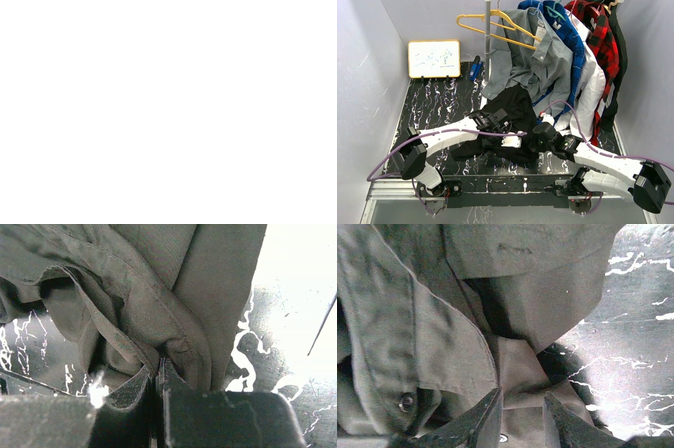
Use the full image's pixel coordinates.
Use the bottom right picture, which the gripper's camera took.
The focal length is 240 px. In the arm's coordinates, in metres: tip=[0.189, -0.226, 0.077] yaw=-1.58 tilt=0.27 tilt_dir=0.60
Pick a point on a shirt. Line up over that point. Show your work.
Shirt: at (457, 309)
Going straight down, the gripper lands at: (527, 369)
Gap right in the image ≈ -0.035 m
Gap up in the image ≈ 0.053 m
Image right, in the arm's axes = (cos(yaw), sin(yaw)) = (cos(-1.58), sin(-1.58)) = (-0.009, -1.000)
Image up, in the arm's axes = (-sin(yaw), cos(yaw)) = (1.000, -0.009)
Move = gap right × image right + gap up × image up = -0.035 × (-0.009, -1.000) + 0.053 × (1.000, -0.009) = (0.053, 0.035) m
Target = tip + move = (0.189, -0.226) + (0.053, 0.035) = (0.242, -0.191) m
Length of the move = √(0.053² + 0.035²) = 0.064 m
Lined up before moving (within 0.02 m)? 0.064 ≥ 0.02, so no
